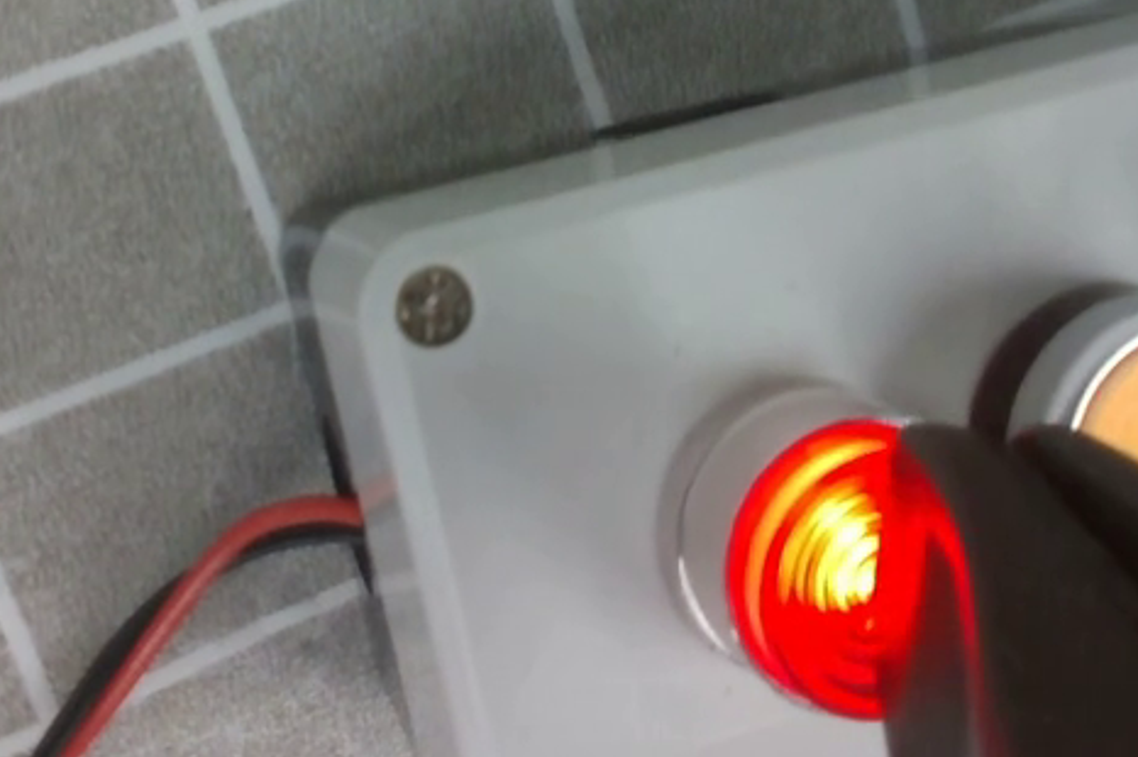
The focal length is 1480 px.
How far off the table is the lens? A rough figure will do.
The camera is at 7 inches.
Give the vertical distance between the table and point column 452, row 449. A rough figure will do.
It's 3 inches up.
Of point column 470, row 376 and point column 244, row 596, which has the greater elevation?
It's point column 470, row 376.
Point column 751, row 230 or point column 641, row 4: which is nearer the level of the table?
Point column 641, row 4 is lower.
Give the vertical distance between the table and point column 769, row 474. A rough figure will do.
Its height is 3 inches.
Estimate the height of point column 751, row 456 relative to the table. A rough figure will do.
It's 3 inches up.
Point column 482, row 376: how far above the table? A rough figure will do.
Its height is 3 inches.
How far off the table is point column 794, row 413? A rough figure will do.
Its height is 3 inches.
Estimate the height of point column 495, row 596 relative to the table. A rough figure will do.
It's 3 inches up.
